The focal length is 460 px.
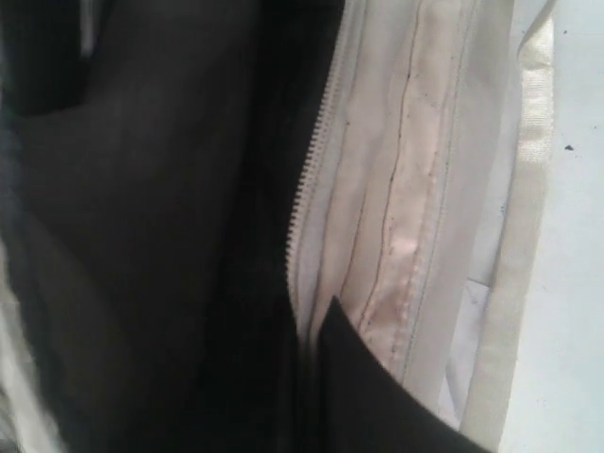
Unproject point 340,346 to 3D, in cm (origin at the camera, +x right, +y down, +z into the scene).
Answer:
(0.8, 2.7, 8.9)

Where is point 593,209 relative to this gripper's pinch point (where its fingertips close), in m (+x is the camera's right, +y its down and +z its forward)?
(0.163, -0.029, 0.145)

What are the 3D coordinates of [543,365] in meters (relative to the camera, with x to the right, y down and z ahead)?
(0.130, 0.086, 0.251)

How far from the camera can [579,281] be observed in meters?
0.26

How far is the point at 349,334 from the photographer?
94 millimetres

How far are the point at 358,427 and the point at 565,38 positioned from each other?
1.012ft

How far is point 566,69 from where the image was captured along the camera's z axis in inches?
11.34

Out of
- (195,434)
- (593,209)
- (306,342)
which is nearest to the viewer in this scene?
(195,434)

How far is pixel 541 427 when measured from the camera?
24.5 centimetres

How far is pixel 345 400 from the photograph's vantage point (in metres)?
0.07

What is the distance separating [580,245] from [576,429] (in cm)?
9.7

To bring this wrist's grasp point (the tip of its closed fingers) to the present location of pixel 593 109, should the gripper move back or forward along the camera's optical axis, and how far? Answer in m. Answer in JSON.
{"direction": "forward", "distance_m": 0.159}

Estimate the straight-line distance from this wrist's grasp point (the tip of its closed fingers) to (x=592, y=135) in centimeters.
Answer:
24.1

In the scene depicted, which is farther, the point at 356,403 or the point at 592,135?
the point at 592,135

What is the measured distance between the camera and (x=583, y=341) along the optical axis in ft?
0.82

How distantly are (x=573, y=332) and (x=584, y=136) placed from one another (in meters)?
0.11

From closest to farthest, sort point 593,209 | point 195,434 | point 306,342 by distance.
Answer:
point 195,434 < point 306,342 < point 593,209

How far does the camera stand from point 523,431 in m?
0.24

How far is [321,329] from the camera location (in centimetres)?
9.8

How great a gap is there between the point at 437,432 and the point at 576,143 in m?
0.27

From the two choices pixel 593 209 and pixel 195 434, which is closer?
pixel 195 434

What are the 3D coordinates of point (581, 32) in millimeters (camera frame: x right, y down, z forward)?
(175, -108, 292)

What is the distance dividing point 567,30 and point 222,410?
319mm

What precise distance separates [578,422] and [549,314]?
0.181ft

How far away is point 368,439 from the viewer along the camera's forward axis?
0.06 meters
